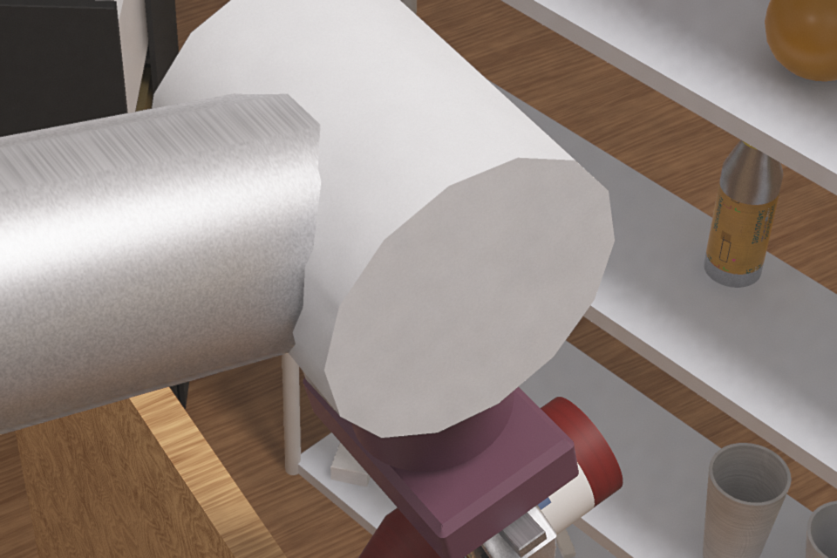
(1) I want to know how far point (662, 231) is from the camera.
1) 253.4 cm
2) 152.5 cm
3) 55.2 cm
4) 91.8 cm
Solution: 2
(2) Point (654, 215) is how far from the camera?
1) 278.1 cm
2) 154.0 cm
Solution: 2
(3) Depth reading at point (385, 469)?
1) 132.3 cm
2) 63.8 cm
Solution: 2
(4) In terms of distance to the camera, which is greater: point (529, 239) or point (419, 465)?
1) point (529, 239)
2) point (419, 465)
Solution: 2
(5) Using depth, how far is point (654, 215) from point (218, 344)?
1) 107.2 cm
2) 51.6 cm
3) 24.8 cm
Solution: 1
